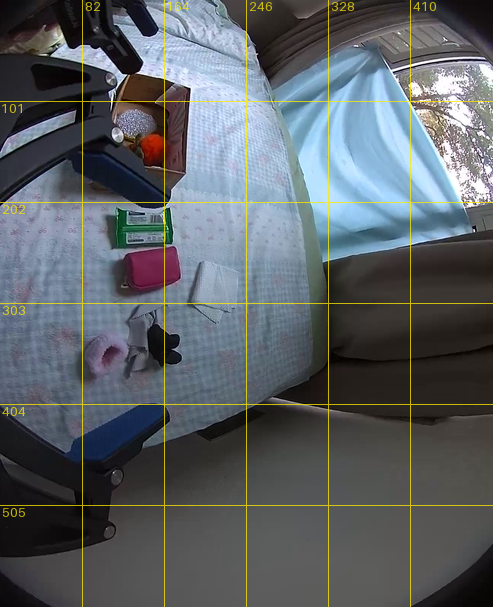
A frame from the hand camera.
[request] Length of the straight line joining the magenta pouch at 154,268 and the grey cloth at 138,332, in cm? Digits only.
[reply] 11.8
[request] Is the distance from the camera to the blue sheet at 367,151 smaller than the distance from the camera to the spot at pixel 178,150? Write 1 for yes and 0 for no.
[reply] 0
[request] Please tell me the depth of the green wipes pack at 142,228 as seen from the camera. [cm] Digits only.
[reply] 40.1
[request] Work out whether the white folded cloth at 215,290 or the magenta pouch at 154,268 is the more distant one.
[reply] white folded cloth
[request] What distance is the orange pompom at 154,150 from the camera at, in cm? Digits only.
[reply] 38.9
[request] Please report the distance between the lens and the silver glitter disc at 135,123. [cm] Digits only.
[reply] 39.1
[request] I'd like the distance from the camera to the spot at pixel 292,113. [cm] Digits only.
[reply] 102.3
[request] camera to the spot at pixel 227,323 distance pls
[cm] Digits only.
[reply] 52.3
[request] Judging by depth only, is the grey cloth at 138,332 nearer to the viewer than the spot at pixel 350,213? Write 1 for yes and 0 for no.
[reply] 1
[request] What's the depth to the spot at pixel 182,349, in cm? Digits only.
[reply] 44.8
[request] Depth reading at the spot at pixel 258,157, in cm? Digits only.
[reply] 66.2
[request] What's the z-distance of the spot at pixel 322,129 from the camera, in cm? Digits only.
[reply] 90.2
